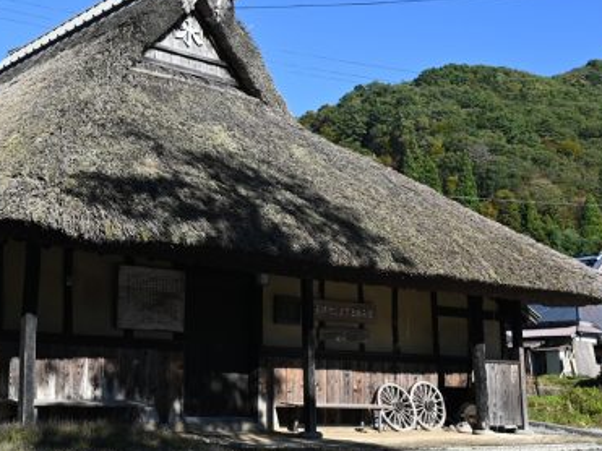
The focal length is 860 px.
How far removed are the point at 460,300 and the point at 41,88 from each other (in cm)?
843

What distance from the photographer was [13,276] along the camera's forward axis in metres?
11.1

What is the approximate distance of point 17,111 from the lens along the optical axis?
12.7m

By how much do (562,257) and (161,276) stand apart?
319 inches

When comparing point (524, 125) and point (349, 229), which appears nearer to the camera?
point (349, 229)

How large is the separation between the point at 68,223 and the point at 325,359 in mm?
6281

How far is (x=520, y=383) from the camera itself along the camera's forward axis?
16.3m

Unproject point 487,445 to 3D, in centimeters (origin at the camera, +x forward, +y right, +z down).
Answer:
(1232, 264, 312)

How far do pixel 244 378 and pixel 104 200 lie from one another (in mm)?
4645

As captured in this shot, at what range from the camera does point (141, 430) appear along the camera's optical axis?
8475 mm

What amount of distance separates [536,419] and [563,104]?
54788 millimetres

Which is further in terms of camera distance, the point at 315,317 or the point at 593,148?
the point at 593,148

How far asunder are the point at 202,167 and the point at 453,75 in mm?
63201

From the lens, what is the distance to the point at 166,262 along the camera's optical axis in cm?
1224

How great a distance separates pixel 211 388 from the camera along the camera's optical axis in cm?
1274

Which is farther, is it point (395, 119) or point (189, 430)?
point (395, 119)

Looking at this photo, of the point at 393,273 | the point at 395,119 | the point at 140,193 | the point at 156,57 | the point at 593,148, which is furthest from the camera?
the point at 593,148

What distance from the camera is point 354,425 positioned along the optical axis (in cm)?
1469

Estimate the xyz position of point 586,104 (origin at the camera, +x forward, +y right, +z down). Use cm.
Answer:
(7253, 2337, -989)

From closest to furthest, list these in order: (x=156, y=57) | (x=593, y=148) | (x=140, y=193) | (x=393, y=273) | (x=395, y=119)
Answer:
(x=140, y=193)
(x=393, y=273)
(x=156, y=57)
(x=395, y=119)
(x=593, y=148)

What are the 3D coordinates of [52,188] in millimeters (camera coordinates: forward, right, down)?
(9191, -2676, -395)

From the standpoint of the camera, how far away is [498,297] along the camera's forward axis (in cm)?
1504

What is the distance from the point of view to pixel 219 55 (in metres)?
16.1
